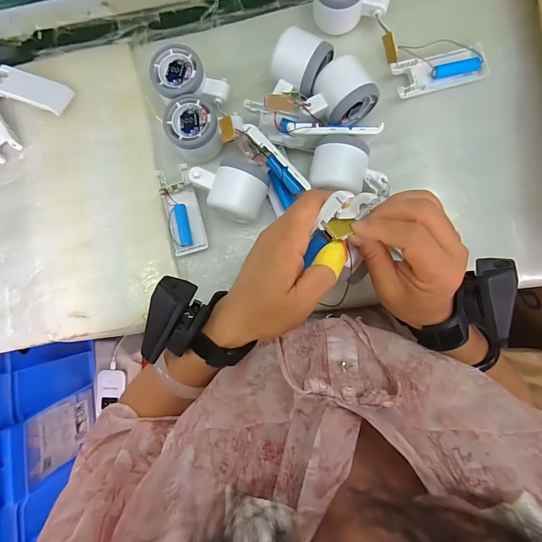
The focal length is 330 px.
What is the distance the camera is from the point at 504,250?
373 mm

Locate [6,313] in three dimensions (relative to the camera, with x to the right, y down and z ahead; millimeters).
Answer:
(-323, 52, 402)

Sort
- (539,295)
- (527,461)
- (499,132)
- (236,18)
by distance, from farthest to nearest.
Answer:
(539,295) > (236,18) > (499,132) > (527,461)

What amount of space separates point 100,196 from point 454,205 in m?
0.419

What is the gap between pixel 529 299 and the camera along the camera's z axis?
33.13 inches

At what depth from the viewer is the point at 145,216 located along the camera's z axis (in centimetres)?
39.6

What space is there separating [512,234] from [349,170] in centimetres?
20.3

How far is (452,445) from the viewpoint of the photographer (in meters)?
0.226

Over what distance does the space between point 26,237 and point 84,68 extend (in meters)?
0.223

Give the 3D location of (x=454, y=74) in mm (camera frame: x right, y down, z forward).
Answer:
(208, -223, 370)

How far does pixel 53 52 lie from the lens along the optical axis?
426mm

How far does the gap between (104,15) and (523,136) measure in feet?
1.787

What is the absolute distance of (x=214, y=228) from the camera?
39.0 cm

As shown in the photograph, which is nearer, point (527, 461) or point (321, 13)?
point (527, 461)

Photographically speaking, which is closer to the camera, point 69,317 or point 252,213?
point 252,213

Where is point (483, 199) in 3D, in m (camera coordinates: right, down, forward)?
(0.242, -0.082, 0.373)

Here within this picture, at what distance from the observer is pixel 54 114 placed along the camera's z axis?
1.302 feet

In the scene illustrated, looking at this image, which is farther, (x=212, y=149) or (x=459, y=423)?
(x=212, y=149)

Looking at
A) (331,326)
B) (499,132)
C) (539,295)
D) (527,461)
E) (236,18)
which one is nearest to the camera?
(527,461)

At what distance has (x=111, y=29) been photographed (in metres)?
0.425

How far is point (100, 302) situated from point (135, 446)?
0.200m

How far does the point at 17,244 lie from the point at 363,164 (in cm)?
42.2

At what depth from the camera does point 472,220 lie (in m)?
0.373
